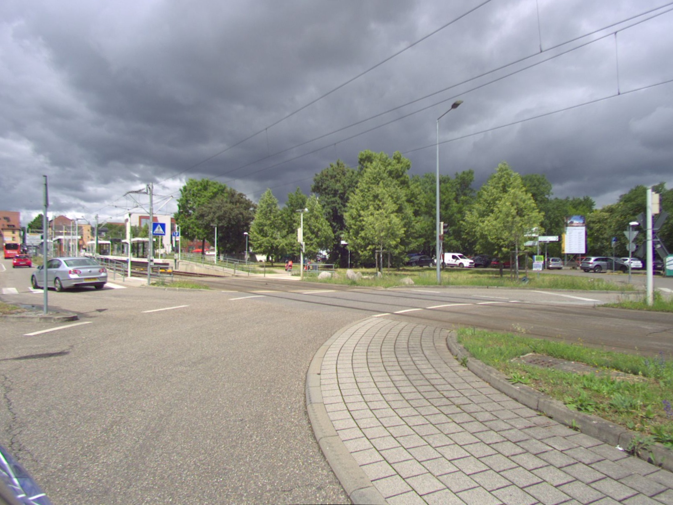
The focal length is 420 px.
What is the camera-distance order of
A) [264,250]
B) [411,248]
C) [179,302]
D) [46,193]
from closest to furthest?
[46,193]
[179,302]
[411,248]
[264,250]

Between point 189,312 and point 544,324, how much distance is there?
28.8 ft

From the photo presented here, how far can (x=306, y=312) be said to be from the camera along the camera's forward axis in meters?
10.5

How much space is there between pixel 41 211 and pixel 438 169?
16485mm

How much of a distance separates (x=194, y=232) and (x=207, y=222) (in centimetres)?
1022

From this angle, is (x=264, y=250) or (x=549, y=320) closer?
(x=549, y=320)

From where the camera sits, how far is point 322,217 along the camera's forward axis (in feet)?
139

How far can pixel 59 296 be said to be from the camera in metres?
16.4

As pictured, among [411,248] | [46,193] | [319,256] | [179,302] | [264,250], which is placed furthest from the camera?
[264,250]

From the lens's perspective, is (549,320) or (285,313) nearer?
(549,320)

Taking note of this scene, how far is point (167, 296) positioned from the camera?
633 inches

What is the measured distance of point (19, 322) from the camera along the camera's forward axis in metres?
9.88

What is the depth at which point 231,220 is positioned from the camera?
175ft

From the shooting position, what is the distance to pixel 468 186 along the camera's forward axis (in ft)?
213

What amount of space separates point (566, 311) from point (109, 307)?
1306cm

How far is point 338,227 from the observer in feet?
149

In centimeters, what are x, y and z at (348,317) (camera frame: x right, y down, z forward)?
(28, 147, 981)

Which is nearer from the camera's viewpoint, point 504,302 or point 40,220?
point 40,220

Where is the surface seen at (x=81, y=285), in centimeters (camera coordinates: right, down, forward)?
(-1032, 128, 1693)

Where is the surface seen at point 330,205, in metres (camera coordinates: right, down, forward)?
(-0.67, -4.84, 45.02)

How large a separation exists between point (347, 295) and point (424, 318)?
6712mm

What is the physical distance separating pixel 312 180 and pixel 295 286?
87.1 ft

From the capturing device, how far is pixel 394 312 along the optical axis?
35.9 ft
